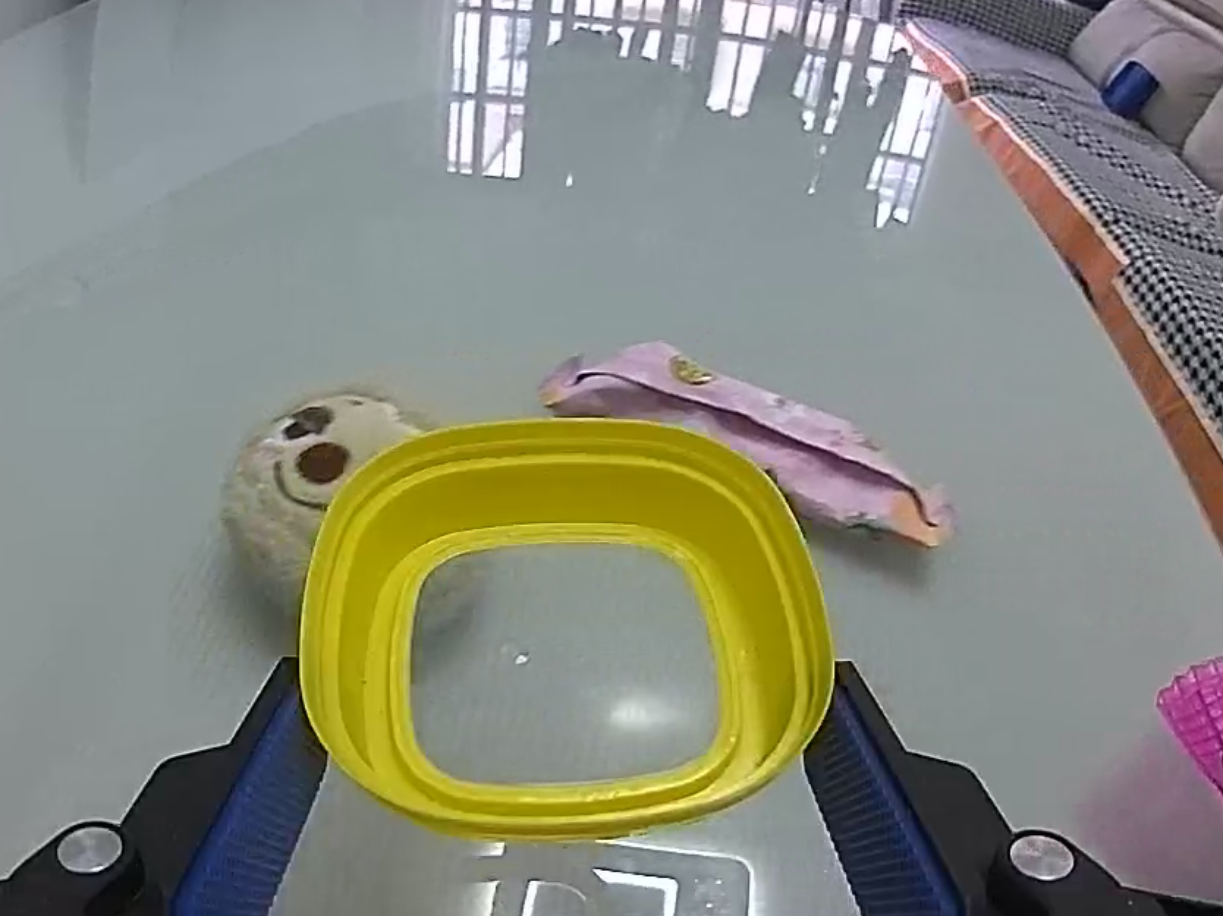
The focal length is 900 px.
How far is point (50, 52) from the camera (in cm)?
61.7
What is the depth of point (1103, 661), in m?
0.234
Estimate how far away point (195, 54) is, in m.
0.599
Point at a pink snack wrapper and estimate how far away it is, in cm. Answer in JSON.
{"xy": [814, 453], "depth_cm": 26.3}
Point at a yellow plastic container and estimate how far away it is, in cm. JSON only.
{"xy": [431, 500], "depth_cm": 13.6}
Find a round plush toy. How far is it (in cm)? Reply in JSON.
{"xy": [301, 460], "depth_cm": 21.6}
